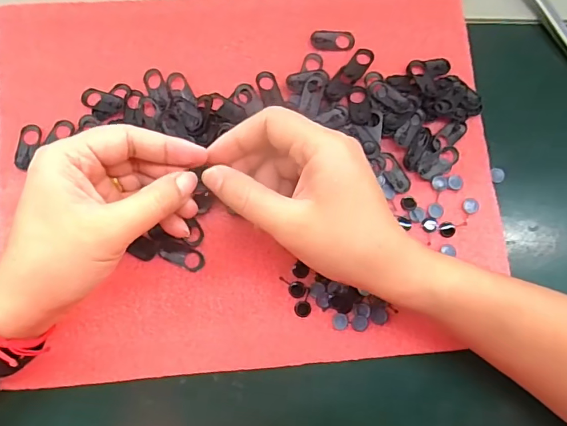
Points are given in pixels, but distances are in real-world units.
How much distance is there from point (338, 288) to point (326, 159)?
10.9 centimetres

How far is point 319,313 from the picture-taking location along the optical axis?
1.002 ft

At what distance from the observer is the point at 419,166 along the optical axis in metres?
0.328

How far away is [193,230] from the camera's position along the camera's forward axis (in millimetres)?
302

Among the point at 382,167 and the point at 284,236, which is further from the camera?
the point at 382,167

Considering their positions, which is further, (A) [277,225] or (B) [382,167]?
(B) [382,167]

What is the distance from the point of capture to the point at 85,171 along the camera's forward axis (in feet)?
0.753

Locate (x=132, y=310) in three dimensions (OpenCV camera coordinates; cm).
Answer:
(-9.9, 6.4, 29.3)

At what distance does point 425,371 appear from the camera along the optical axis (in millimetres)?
313

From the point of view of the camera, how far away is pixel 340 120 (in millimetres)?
328

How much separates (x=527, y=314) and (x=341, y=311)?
10.7cm

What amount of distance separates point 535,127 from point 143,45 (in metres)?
0.295

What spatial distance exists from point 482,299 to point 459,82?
0.169 m

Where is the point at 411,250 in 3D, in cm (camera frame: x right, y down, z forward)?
(6.6, 2.0, 24.2)

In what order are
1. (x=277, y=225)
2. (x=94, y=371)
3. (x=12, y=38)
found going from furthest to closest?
(x=12, y=38)
(x=94, y=371)
(x=277, y=225)

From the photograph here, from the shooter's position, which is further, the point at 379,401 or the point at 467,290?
the point at 379,401

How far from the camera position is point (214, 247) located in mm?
306

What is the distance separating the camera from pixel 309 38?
0.338 meters

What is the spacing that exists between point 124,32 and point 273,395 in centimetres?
27.3

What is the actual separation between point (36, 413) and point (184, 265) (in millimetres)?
132

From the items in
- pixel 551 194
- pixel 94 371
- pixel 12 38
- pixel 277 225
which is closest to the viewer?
pixel 277 225

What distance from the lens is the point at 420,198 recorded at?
0.328m

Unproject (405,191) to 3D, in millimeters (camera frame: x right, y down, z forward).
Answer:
(84, -15, 327)
